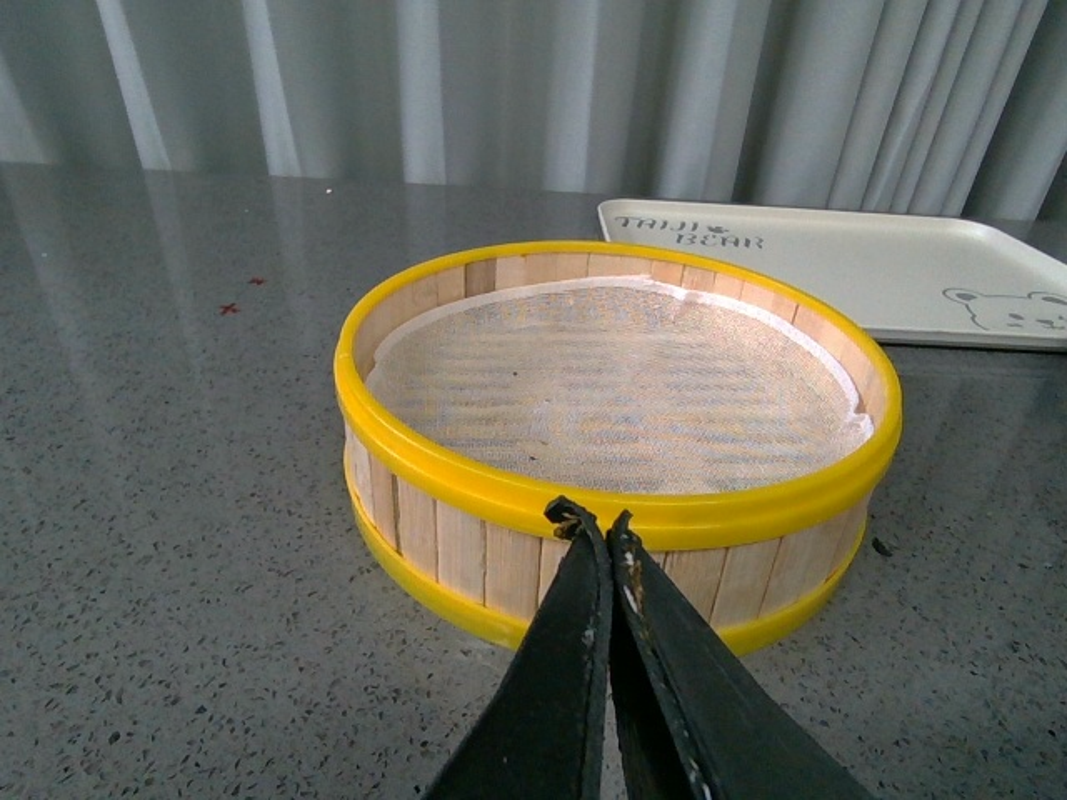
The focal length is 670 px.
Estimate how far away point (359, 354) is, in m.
0.262
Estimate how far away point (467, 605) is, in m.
0.209
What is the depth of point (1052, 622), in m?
0.234
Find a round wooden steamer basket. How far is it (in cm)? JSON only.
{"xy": [454, 525], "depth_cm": 19.8}
